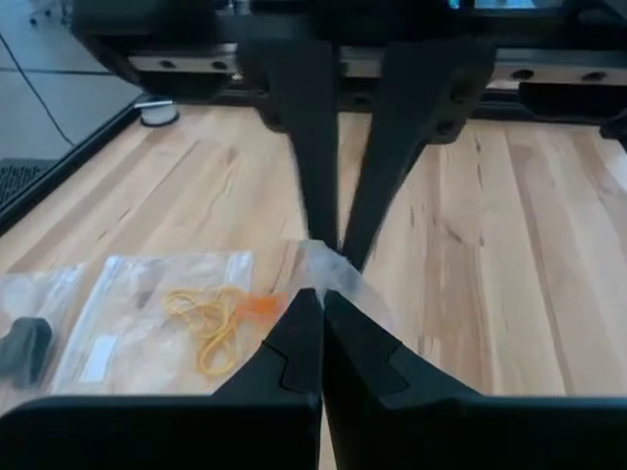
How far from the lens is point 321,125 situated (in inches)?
4.96

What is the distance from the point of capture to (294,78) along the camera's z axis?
0.406 feet

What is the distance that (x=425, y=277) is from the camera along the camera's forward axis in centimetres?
41.3

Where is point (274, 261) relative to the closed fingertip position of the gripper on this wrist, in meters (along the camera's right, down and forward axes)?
(-0.042, 0.007, 0.323)

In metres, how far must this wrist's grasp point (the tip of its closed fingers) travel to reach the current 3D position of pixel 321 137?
0.05

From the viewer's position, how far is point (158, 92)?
0.575 ft

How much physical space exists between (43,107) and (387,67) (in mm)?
3275

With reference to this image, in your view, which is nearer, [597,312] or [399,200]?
[597,312]

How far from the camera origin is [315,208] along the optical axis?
127 mm

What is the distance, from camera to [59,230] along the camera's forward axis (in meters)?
0.48

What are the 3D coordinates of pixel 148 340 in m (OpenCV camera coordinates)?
(-0.145, 0.092, 0.359)

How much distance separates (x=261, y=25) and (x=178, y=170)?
1.575 ft

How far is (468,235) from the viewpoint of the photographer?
45.8 cm

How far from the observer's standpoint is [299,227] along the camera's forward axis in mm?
474

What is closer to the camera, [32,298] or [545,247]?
[32,298]

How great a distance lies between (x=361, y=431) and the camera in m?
0.07

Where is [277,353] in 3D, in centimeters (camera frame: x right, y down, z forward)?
(-0.6, 2.0, 7.0)

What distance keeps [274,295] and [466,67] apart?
307mm

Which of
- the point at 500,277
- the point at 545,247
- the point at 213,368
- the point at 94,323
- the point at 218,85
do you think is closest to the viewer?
the point at 218,85

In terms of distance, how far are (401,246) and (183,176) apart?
304mm

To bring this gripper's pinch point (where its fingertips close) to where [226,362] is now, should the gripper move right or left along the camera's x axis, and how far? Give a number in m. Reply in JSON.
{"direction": "left", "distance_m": 0.073}

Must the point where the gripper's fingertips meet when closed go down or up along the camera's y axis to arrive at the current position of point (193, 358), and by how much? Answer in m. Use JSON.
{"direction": "down", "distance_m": 0.083}

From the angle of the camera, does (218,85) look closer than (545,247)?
Yes

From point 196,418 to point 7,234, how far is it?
570 millimetres

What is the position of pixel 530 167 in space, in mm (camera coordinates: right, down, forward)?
(272, -85, 554)

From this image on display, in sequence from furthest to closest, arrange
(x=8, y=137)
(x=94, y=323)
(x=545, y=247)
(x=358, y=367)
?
(x=8, y=137)
(x=545, y=247)
(x=94, y=323)
(x=358, y=367)

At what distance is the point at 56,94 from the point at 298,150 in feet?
11.32
